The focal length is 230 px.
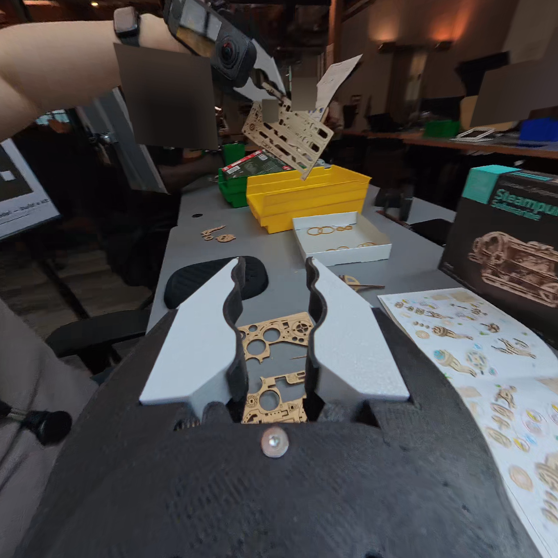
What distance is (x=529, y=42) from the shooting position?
10.794ft

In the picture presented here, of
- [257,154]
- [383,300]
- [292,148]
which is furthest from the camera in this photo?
[257,154]

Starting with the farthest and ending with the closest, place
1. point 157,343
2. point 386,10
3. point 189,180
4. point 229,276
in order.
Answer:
point 386,10, point 189,180, point 229,276, point 157,343

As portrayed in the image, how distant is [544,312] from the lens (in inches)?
11.15

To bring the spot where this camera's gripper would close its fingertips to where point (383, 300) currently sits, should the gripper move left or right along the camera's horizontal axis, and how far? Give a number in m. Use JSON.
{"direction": "right", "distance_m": 0.165}

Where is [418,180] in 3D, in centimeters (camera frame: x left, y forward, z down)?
(-140.9, 236.6, -100.0)

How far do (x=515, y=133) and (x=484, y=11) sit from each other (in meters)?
4.326

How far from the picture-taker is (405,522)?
40 millimetres

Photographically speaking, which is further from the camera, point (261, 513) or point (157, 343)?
point (157, 343)

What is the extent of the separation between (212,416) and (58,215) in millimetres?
890

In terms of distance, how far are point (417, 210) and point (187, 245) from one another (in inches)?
24.87

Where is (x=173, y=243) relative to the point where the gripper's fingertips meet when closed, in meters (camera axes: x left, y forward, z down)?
(0.270, 0.447, -0.078)

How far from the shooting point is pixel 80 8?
3.774 meters

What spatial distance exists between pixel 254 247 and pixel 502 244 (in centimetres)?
43.1

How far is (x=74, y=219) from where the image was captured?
2345 millimetres

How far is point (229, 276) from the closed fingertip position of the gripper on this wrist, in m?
0.048

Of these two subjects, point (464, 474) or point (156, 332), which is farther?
point (156, 332)

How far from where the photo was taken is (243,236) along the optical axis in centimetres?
60.5

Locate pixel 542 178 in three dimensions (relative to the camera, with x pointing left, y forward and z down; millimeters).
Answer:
(-302, 268, -115)

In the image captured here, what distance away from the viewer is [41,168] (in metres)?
0.885

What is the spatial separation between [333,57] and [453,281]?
221.56 inches

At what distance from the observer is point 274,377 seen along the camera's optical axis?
271 millimetres

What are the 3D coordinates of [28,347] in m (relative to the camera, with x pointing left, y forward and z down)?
(0.316, 0.295, 0.086)

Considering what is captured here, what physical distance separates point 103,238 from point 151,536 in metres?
1.290

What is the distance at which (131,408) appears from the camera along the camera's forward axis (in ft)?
0.197

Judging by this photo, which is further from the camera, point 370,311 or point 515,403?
point 515,403

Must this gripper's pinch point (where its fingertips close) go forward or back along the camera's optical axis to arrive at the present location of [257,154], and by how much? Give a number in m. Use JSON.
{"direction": "forward", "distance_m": 0.765}
